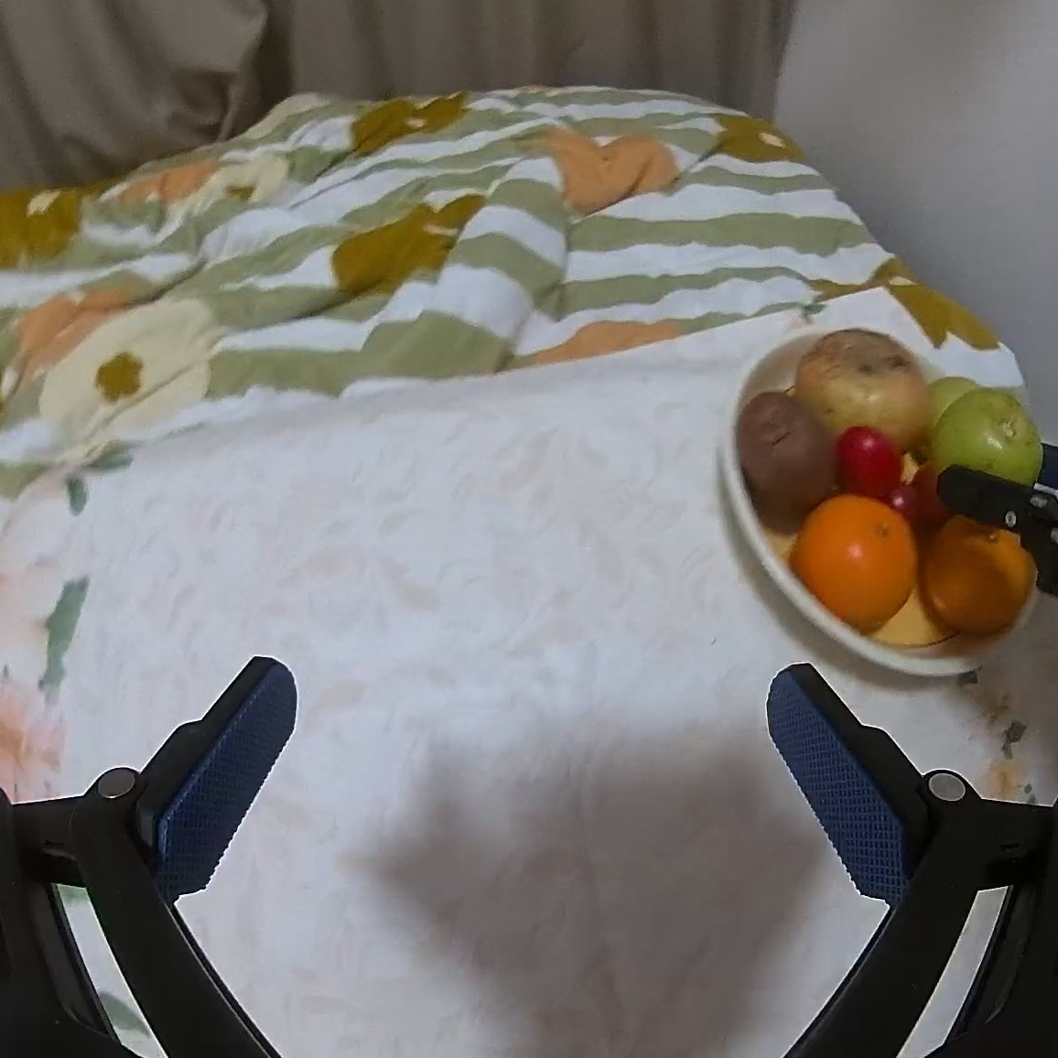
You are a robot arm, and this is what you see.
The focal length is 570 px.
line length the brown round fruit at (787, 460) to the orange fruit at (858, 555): 4.8 cm.
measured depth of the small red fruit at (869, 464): 20.7 cm.
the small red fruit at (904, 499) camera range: 22.1 cm.
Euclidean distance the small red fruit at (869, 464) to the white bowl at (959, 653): 9.8 cm.
